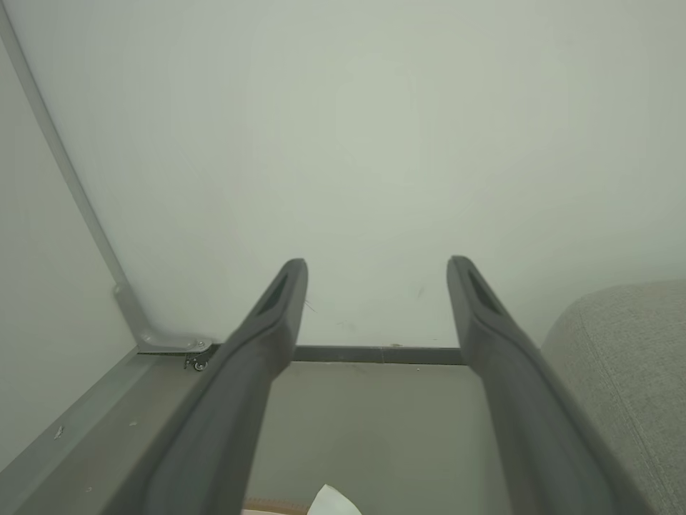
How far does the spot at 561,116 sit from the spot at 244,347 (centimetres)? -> Straight line: 61.9 centimetres.
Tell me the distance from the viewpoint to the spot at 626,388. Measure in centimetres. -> The camera is 28.5 centimetres from the spot at 626,388.
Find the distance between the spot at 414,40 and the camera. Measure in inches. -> Somewhere near 21.0 inches.
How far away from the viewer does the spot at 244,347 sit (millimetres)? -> 82 millimetres or so.
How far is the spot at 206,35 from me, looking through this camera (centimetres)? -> It's about 61.5 centimetres away.
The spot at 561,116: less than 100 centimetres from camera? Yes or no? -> yes
